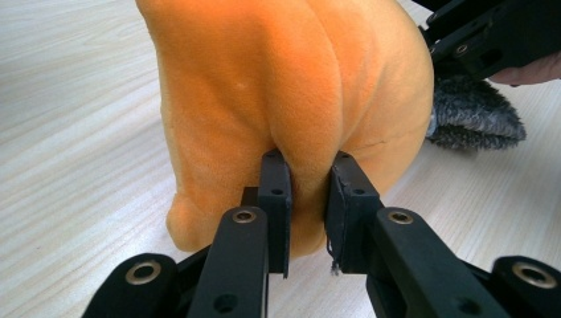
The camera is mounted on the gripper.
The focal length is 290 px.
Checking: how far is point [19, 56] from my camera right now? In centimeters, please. around 20.4 centimeters
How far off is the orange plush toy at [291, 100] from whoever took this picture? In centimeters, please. around 9.7 centimeters
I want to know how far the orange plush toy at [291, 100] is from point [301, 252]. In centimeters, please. around 5.9 centimeters
